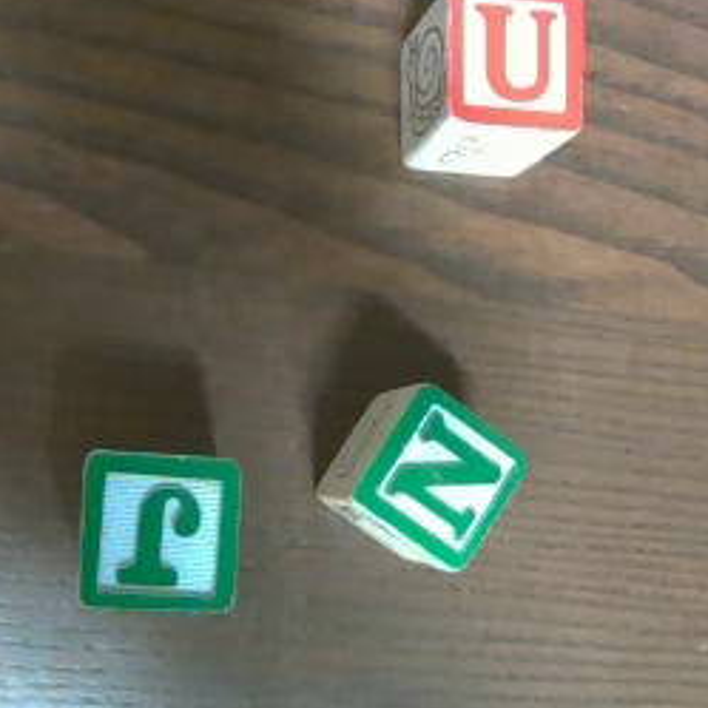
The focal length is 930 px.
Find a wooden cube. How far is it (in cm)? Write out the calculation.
Location: (163, 501)
Edge pixels: (84, 528), (237, 537)
Apparent size = sqrt((237 - 84)^2 + (537 - 528)^2) = 153 px
Physical size: about 2.9 cm
Distance = focal length * physical size / apparent size = 930 * 2.9 / 153 = 17.6 cm
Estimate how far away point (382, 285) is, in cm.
21.6
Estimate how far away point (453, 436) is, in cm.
18.9
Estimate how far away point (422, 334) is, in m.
0.219
